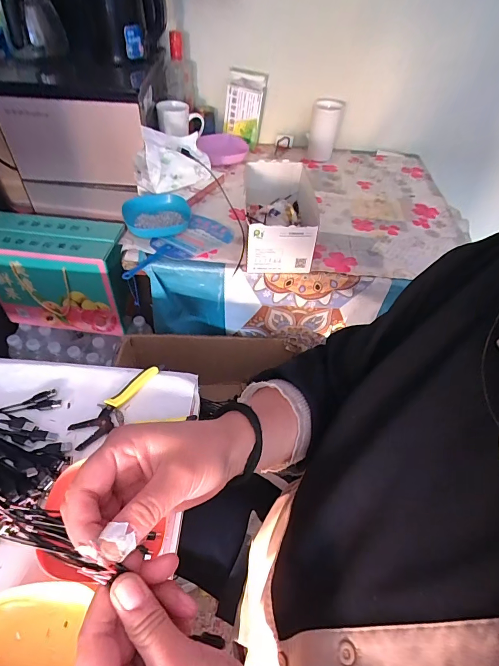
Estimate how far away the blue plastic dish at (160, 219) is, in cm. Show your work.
Endpoints: (123, 219), (191, 211)
Real size ≈ 14.6 cm
Apparent size = √((191 − 123)² + (219 − 211)²) = 68 px
Focal length ≈ 360 px
Depth = focal length × real size / apparent size = 360 × 14.6 / 68 = 77.3 cm
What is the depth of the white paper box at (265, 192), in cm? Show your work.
Endpoints: (281, 160), (281, 273)
Real size ≈ 22.7 cm
Apparent size = 273 − 160 = 113 px
Depth = focal length × real size / apparent size = 360 × 22.7 / 113 = 72.3 cm
